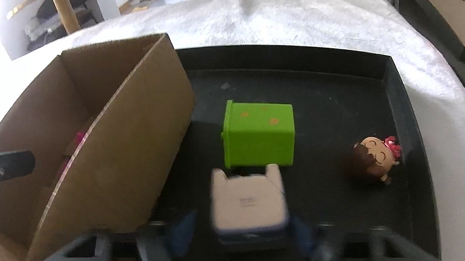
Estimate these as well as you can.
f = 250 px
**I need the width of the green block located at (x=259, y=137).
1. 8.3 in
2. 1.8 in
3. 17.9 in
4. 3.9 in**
2. 1.8 in

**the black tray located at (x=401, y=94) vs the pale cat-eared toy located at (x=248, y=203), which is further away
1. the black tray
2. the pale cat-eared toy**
1. the black tray

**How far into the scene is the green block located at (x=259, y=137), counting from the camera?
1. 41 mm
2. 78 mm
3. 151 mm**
3. 151 mm

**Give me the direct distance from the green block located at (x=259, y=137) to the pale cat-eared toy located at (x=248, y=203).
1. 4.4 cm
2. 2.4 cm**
1. 4.4 cm

